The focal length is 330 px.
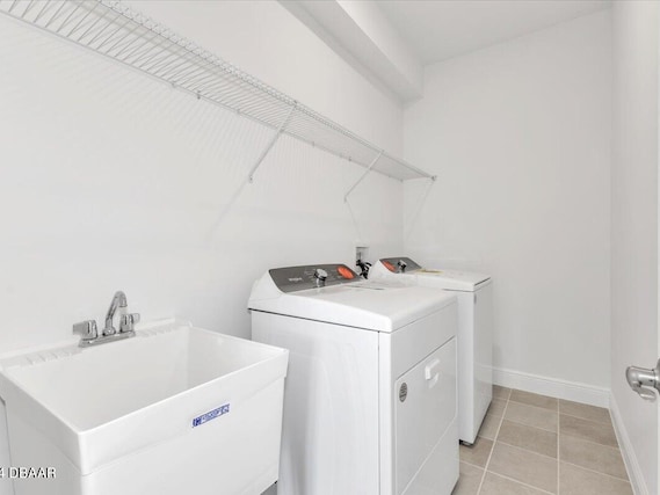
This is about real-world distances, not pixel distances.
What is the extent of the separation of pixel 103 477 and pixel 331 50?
239 centimetres

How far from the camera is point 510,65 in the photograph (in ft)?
8.80

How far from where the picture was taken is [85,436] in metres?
0.54

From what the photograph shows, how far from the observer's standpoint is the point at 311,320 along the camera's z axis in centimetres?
126

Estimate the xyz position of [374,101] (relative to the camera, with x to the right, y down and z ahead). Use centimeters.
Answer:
(37, -121, 271)

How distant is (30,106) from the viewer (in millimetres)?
944

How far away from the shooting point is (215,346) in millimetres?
1115

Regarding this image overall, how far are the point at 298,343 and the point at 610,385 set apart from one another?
8.11 ft

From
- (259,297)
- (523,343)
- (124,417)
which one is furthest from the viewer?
(523,343)

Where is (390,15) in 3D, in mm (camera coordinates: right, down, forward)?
(447, -1715, 2416)

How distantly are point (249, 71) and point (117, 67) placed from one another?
630 millimetres

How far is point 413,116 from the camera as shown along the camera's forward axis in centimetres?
316

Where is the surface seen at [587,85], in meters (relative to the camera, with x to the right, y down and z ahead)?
(1.90, -1.20, 2.40)

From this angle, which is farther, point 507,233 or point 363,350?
point 507,233

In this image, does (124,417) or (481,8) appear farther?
(481,8)

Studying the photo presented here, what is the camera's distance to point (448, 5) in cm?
228

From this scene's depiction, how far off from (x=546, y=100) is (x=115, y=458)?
324 centimetres

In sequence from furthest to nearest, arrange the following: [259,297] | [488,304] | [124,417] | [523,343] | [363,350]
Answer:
[523,343]
[488,304]
[259,297]
[363,350]
[124,417]

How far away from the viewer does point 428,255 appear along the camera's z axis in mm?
3058

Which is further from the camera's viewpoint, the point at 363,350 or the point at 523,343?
the point at 523,343

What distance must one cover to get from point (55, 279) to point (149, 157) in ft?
1.68

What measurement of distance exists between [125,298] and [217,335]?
33 centimetres

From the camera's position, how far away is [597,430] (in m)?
2.09
